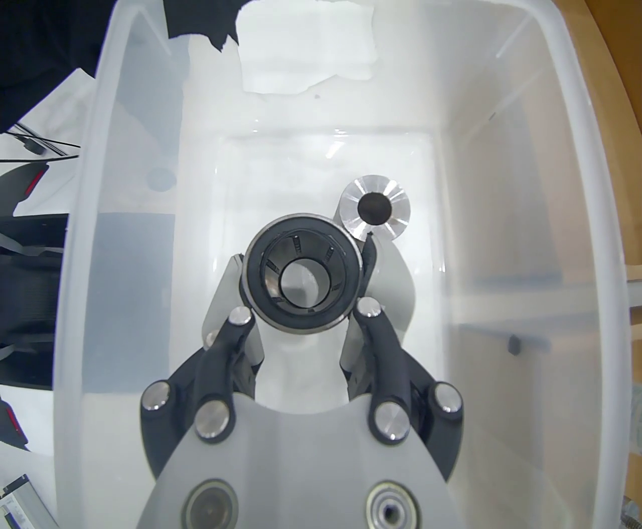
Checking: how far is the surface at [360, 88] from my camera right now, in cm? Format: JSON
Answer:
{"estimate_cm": 14.8}
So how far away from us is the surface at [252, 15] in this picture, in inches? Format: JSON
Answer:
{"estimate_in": 4.1}
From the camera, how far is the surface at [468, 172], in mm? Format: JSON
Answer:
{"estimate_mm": 151}
